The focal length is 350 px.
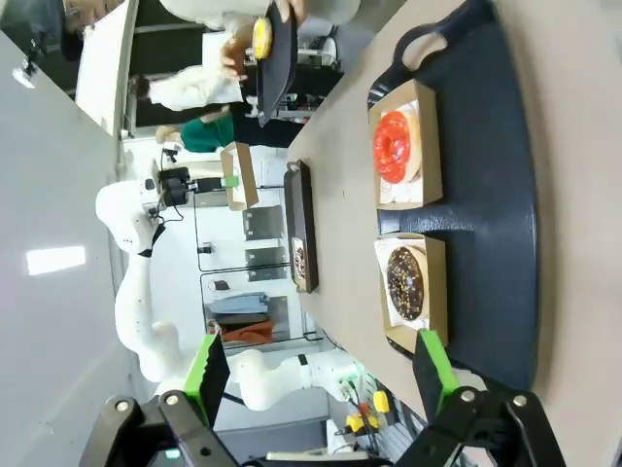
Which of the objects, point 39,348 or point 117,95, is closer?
point 39,348

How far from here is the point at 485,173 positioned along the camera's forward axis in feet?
1.013

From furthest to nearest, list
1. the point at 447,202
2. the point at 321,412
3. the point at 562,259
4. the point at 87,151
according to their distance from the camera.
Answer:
1. the point at 321,412
2. the point at 87,151
3. the point at 447,202
4. the point at 562,259

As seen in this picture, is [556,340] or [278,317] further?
[278,317]

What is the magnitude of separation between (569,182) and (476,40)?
6.82 inches

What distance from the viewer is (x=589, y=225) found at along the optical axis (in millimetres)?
203

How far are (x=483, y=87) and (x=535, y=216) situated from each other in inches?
5.42

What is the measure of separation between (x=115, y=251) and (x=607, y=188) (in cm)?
459.8

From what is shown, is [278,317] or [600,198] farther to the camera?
[278,317]

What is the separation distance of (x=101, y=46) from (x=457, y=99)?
4.825 meters

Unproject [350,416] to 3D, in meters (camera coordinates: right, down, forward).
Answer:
(0.122, 0.560, 1.034)

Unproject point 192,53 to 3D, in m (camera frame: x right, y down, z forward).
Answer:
(-1.579, -2.500, 4.016)

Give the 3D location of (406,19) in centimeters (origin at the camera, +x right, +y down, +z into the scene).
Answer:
(13.0, -30.6, 40.7)

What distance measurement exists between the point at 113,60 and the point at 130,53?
14.81 inches

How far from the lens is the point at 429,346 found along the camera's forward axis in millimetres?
115

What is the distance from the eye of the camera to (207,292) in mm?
4436

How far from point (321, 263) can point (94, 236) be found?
3.478 m

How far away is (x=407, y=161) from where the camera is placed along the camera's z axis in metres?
0.391

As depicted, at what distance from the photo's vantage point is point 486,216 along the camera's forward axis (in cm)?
31.4

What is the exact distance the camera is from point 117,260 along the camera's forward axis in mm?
3972

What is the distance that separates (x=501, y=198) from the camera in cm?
29.3

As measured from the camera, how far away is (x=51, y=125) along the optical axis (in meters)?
2.410

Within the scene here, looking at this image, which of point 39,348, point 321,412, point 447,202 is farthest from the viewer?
point 321,412
